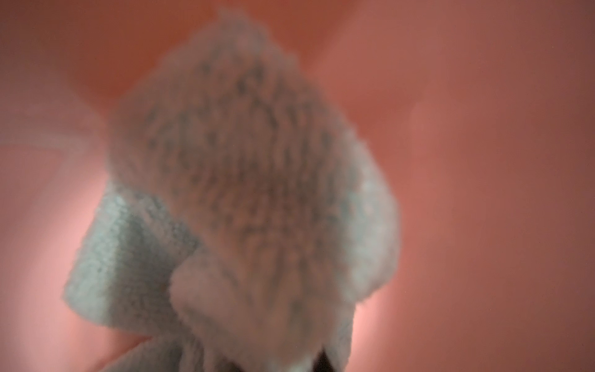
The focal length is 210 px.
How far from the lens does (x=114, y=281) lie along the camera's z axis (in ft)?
0.229

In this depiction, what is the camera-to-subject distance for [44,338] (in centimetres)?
7.5

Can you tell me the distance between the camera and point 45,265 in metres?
0.073

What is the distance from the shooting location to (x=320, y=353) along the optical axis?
0.219ft

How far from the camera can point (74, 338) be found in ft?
0.261

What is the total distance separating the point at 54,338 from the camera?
77 millimetres
